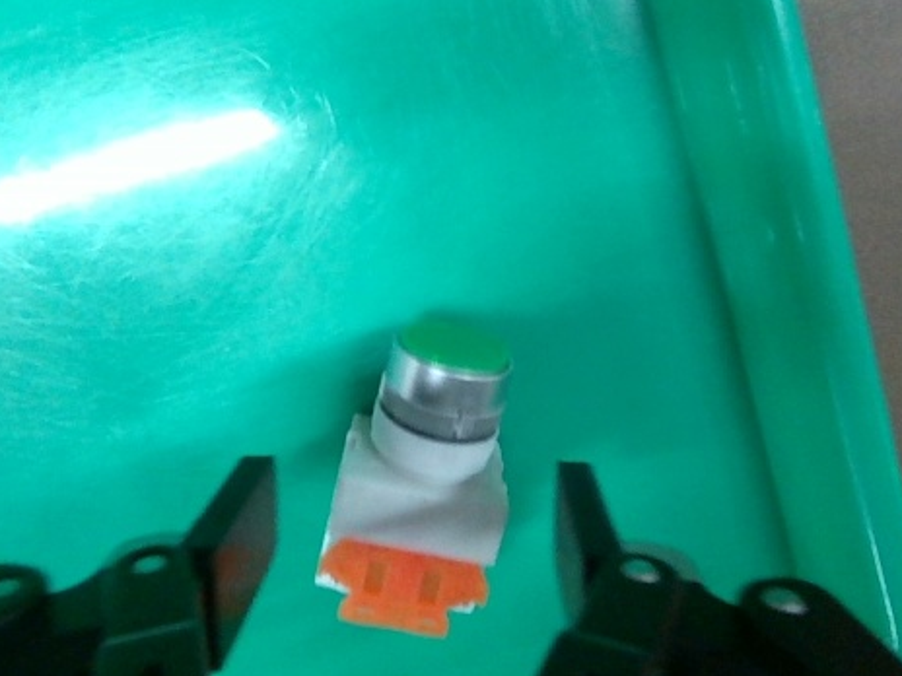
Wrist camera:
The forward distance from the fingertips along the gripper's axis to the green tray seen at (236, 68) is 12 millimeters.
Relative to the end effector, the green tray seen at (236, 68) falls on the left.
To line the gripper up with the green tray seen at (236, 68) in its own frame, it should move 40 millimeters to the left and 100 millimeters up.
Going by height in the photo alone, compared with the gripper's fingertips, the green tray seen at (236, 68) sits higher.
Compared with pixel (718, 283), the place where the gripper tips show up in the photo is lower.
